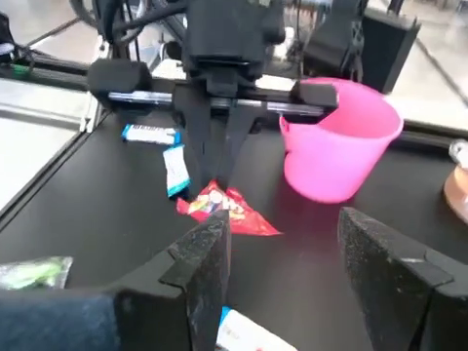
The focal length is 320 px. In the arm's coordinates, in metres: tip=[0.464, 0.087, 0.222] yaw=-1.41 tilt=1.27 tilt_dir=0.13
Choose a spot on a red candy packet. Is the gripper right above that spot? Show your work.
Red candy packet: at (248, 223)
Where the gripper would land: below the image
Gap right in the image ≈ -0.005 m
Gap up in the image ≈ 0.077 m
Image right, in the arm's axes = (cos(yaw), sin(yaw)) = (cos(-1.41), sin(-1.41)) = (0.160, -0.987)
Image up, in the arm's axes = (-sin(yaw), cos(yaw)) = (0.987, 0.160)
Move = gap right × image right + gap up × image up = -0.005 × (0.160, -0.987) + 0.077 × (0.987, 0.160) = (0.075, 0.017) m
New position = tip + move = (0.464, 0.087) + (0.075, 0.017) = (0.539, 0.104) m
Length of the move = √(0.075² + 0.017²) = 0.077 m
Lined up (within 0.02 m)? 0.077 ≥ 0.02, so no
